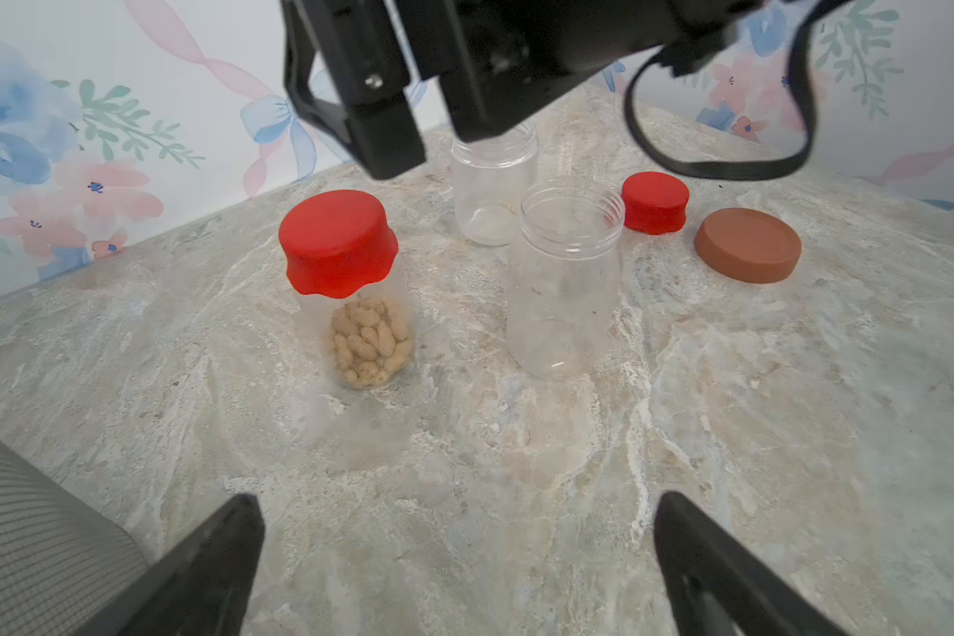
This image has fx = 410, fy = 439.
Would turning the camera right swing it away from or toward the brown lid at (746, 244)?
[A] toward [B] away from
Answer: A
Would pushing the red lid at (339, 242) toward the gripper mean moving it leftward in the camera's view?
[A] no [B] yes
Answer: A
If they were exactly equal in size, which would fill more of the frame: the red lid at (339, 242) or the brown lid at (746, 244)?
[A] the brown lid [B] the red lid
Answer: B
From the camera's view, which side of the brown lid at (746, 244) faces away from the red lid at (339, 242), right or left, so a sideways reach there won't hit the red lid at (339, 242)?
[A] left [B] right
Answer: B
